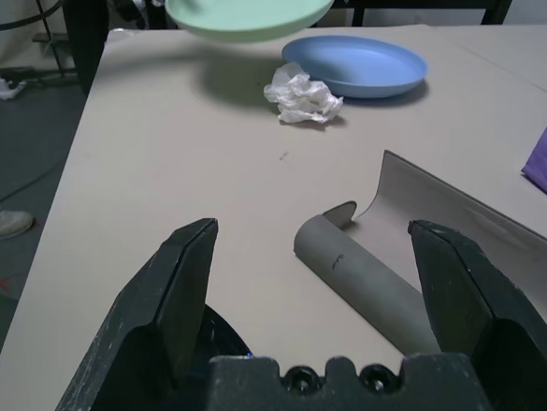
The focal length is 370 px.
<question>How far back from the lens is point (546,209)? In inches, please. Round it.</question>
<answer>12 in</answer>
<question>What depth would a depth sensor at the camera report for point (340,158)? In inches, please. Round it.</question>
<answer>13 in</answer>
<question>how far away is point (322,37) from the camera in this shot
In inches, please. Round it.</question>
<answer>21 in</answer>
